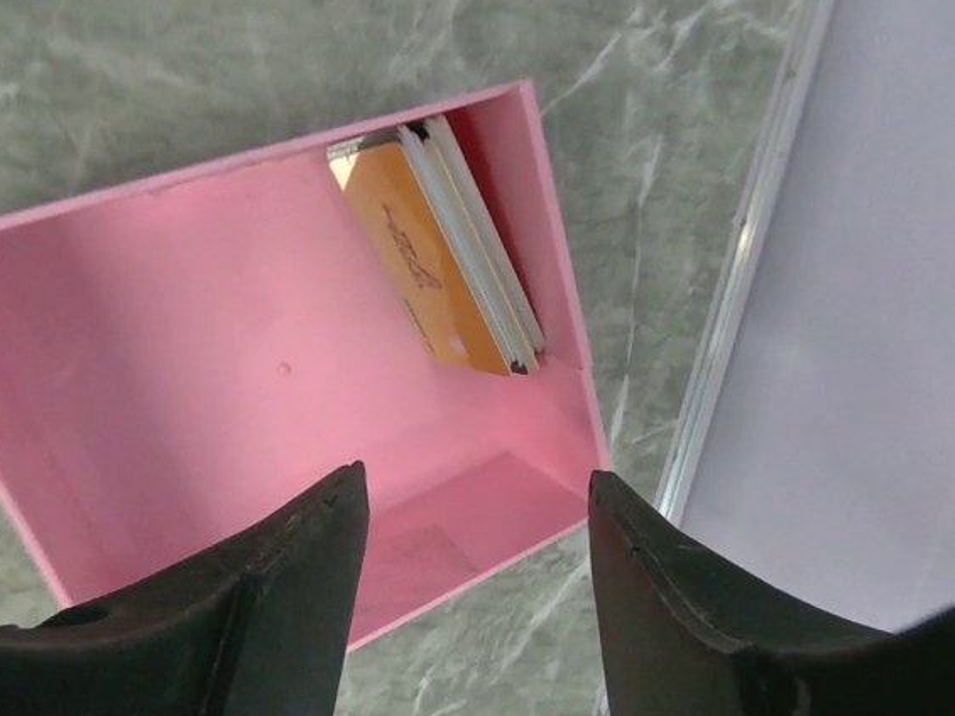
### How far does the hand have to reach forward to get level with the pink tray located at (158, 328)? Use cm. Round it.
9

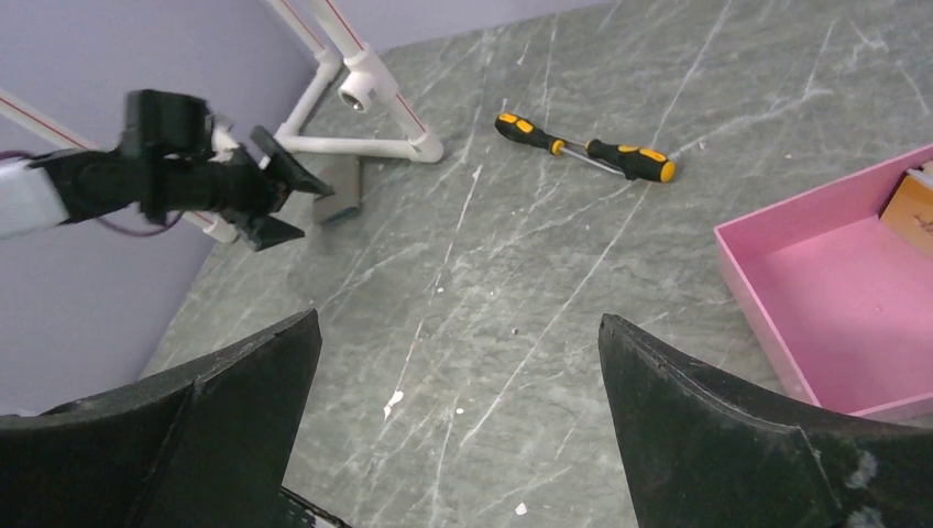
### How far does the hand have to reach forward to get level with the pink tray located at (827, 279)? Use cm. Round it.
15

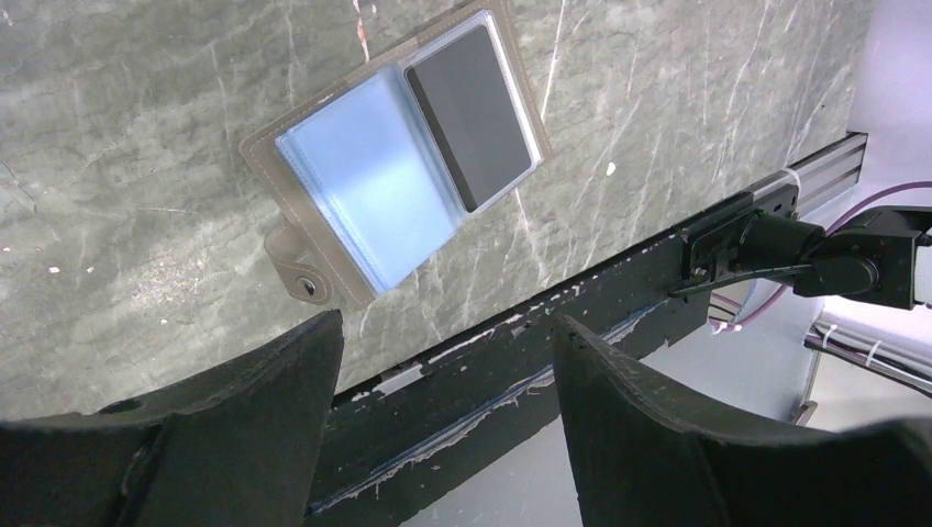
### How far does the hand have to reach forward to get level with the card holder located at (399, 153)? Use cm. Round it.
11

